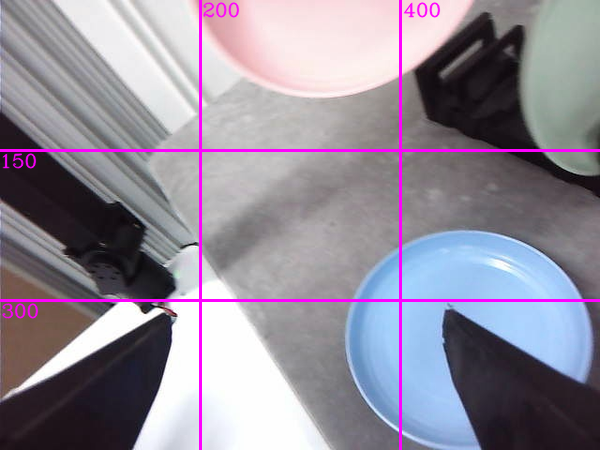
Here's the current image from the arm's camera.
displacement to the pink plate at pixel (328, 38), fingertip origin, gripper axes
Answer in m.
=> right by 0.016, up by 0.087, forward by 0.257
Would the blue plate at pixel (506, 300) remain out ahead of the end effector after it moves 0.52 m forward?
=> Nope
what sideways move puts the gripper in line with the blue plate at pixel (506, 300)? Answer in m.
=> right by 0.174
